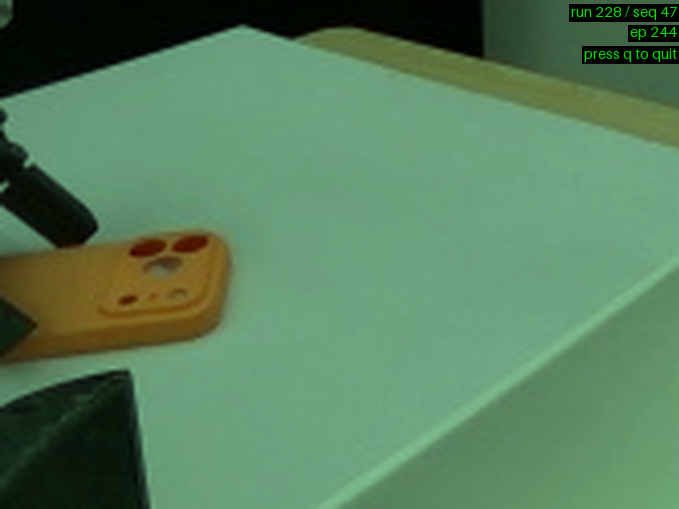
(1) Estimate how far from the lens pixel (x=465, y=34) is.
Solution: Depth: 69.8 inches.
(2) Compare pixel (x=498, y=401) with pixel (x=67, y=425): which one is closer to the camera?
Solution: Pretty sure it's pixel (x=67, y=425).
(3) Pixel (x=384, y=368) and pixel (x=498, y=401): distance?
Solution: 6.7 inches or so.
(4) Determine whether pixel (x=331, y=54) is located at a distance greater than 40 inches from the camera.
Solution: no
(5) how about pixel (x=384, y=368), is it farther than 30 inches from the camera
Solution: no
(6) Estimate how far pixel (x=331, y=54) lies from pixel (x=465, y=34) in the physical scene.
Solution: My estimate is 45.2 inches.
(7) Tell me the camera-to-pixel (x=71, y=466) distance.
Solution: 3.2 inches or so.
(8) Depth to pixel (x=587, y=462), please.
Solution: Somewhere near 7.7 inches.
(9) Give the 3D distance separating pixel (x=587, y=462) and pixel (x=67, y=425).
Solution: roughly 5.7 inches
